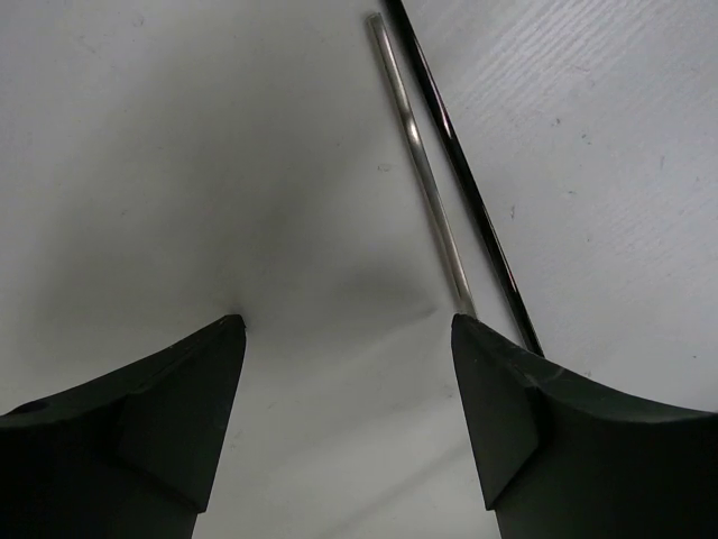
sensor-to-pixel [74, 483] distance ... 64 mm.
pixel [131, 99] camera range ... 105 mm.
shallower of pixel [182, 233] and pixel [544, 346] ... Pixel [182, 233].
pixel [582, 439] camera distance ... 62 mm.
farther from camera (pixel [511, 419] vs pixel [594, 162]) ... Pixel [594, 162].
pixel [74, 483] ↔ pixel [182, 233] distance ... 78 mm.
